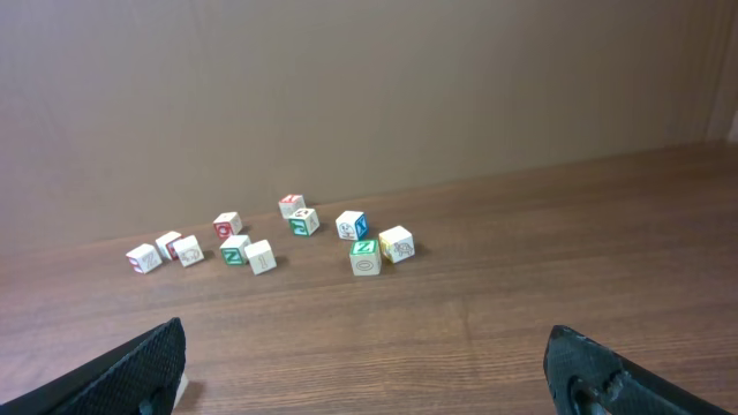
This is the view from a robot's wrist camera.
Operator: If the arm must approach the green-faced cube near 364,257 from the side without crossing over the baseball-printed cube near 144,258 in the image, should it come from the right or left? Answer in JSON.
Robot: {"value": "right"}
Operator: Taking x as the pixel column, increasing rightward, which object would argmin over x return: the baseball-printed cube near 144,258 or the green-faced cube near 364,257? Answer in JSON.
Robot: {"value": "the baseball-printed cube"}
